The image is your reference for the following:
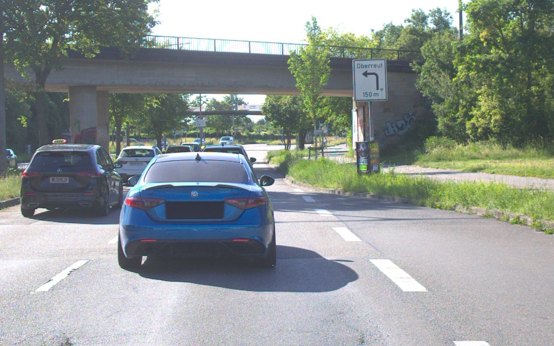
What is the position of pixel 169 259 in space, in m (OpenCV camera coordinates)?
(-1.19, 0.95, 12.51)

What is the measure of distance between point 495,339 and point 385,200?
814 inches

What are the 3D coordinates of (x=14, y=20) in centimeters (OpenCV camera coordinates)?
(-871, -504, 3752)

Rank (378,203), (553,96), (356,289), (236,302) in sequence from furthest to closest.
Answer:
(553,96) > (378,203) > (356,289) > (236,302)

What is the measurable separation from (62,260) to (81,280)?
272 cm

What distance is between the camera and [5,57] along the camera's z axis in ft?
122

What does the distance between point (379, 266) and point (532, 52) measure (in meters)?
44.7

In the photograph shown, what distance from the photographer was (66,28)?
3914cm

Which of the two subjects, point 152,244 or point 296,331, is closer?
point 296,331

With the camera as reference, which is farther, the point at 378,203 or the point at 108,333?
the point at 378,203

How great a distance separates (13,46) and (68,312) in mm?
29012

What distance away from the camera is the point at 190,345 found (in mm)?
8606

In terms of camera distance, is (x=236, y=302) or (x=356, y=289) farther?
(x=356, y=289)

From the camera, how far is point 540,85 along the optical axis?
195 ft

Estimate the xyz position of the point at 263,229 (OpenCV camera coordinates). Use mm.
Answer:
(-150, 615, 12487)

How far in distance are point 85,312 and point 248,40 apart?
169 feet

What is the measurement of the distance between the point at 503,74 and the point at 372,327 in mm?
49936

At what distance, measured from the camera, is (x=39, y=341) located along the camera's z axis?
8.80m

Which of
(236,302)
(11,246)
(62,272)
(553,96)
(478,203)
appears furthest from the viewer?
(553,96)

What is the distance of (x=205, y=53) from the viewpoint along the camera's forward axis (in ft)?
199

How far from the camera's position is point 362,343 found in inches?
354

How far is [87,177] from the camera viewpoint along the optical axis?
74.2 ft

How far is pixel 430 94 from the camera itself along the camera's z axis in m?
72.3
